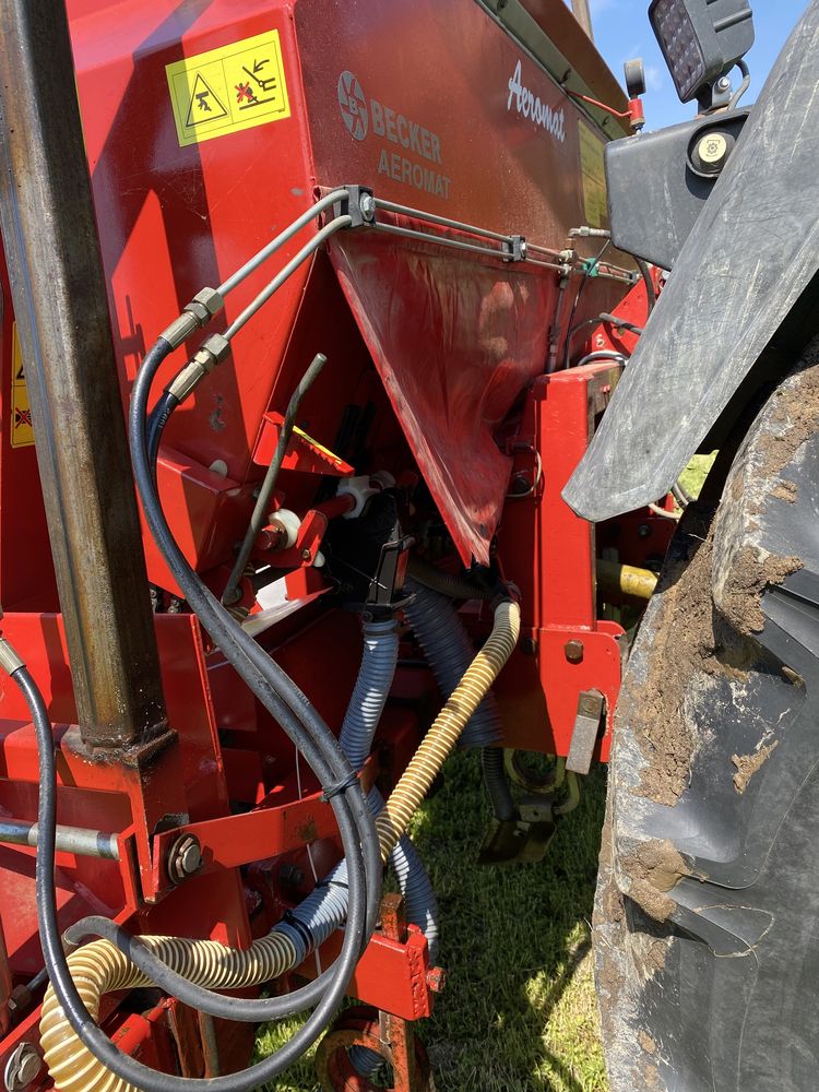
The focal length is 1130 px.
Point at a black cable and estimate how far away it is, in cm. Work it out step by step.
Position in the image: (254, 671)
Edges: (140, 370), (375, 922)
Size in the image = √((375 - 140)² + (922 - 370)²) = 600 px
Real size ≈ 63.5 cm
Distance = focal length · real size / size in the image = 1130 · 63.5 / 600 = 119.6 cm
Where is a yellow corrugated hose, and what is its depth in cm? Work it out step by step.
Position in the image: (448, 728)
Edges: (382, 859), (518, 606)
Size in the image = √((518 - 382)² + (859 - 606)²) = 287 px
Real size ≈ 38.1 cm
Distance = focal length · real size / size in the image = 1130 · 38.1 / 287 = 150.0 cm
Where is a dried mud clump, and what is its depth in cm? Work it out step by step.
Position in the image: (675, 671)
Edges: (653, 799), (701, 518)
Size in the image = √((701 - 653)² + (799 - 518)²) = 285 px
Real size ≈ 30.9 cm
Distance = focal length · real size / size in the image = 1130 · 30.9 / 285 = 122.5 cm
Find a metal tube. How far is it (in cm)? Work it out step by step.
Position in the image: (439, 220)
Edges: (376, 202), (511, 240)
Size in the image = √((511 - 376)² + (240 - 202)²) = 140 px
Real size ≈ 18.0 cm
Distance = focal length · real size / size in the image = 1130 · 18.0 / 140 = 145.3 cm
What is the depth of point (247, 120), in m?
1.275
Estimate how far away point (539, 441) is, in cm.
179.2
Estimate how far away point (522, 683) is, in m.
1.766
